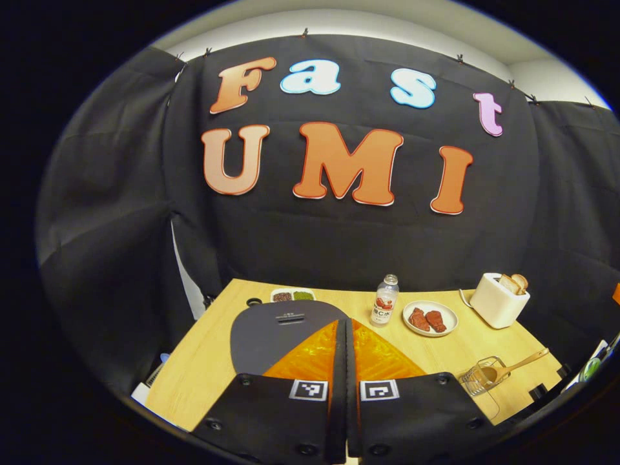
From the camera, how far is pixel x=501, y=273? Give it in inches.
27.3 inches.
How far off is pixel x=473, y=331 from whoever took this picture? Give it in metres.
0.445 metres.
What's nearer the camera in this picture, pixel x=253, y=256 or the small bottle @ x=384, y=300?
The small bottle @ x=384, y=300.
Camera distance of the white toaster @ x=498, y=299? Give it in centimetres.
43.4 centimetres.
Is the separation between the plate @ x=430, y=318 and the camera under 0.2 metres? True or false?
False.
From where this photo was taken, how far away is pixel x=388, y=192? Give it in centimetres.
68.3 centimetres.
